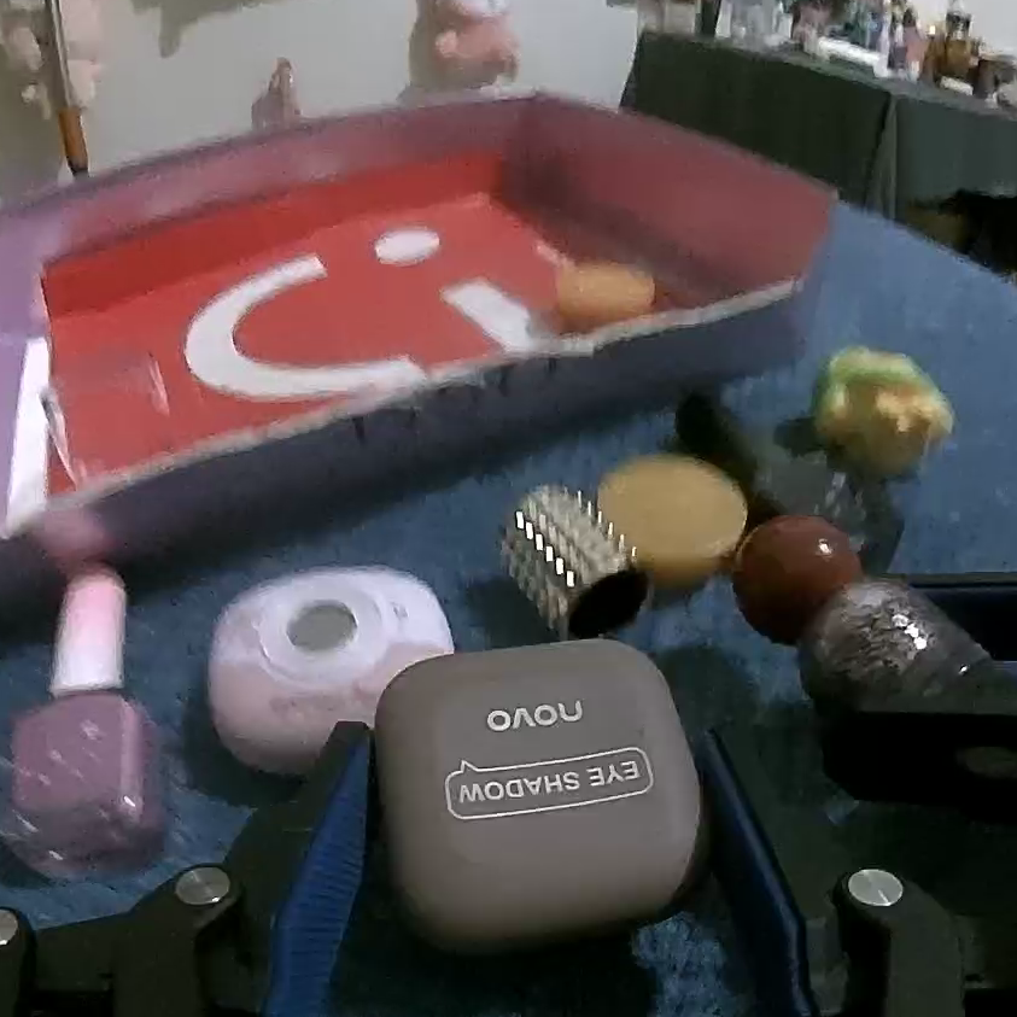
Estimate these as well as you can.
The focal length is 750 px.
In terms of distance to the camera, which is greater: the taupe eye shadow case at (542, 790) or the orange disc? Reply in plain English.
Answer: My answer is the orange disc.
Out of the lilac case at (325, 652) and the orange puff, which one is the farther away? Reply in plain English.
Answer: Looks like the orange puff.
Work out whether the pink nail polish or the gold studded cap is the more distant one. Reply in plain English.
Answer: The gold studded cap.
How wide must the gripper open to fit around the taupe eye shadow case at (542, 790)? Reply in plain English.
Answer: About 4.7 cm across.
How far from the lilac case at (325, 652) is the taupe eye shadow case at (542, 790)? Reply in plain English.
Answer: Somewhere around 5.6 cm.
